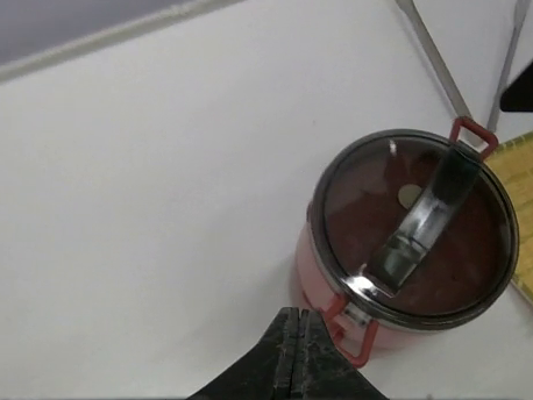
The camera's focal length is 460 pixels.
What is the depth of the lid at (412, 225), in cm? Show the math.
Physical size: about 13.3 cm
Edge pixels: (370, 136), (455, 314)
Size in pixels = sqrt((455 - 370)^2 + (314 - 136)^2) = 197 px
Distance = focal length * physical size / size in pixels = 460 * 13.3 / 197 = 31.1 cm
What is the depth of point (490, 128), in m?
0.554
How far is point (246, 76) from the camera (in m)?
0.526
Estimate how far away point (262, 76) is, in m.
0.529
